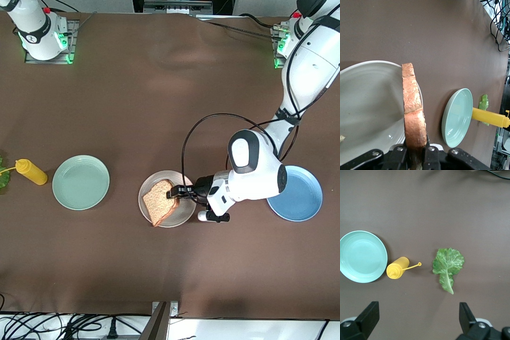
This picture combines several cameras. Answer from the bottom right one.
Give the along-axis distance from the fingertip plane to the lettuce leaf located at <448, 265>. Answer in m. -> about 0.353 m
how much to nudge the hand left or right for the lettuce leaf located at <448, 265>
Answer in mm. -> 85 mm to the right
